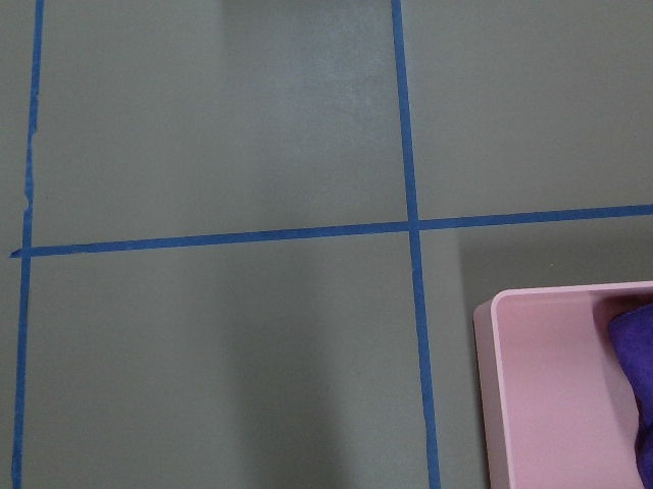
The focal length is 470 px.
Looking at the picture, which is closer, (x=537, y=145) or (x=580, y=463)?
(x=580, y=463)

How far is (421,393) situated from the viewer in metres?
0.445

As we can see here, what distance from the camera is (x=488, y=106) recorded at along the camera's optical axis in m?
0.480

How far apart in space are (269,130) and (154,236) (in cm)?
16.3

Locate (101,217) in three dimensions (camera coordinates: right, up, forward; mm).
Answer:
(-238, 27, 496)

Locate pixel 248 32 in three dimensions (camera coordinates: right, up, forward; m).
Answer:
(-0.086, 0.230, 0.513)

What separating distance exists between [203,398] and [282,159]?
25.2 centimetres

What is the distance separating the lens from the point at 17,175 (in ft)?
1.675

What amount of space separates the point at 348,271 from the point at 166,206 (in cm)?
20.1

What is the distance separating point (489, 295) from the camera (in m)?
0.453

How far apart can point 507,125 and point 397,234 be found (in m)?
0.157

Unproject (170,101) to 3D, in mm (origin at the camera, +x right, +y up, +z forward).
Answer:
(-169, 153, 508)

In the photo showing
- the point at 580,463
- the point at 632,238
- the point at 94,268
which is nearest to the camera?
the point at 580,463

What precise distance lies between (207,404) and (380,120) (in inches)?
13.10

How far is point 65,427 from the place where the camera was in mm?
467

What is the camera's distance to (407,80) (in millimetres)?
490

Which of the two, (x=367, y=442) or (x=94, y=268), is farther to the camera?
(x=94, y=268)

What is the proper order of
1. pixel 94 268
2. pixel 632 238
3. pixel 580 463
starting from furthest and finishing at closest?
pixel 94 268 > pixel 632 238 > pixel 580 463

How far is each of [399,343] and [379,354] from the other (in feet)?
0.072

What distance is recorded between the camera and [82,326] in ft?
1.577

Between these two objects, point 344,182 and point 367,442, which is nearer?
point 367,442

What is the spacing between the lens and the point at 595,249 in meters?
0.452

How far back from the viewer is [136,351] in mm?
472
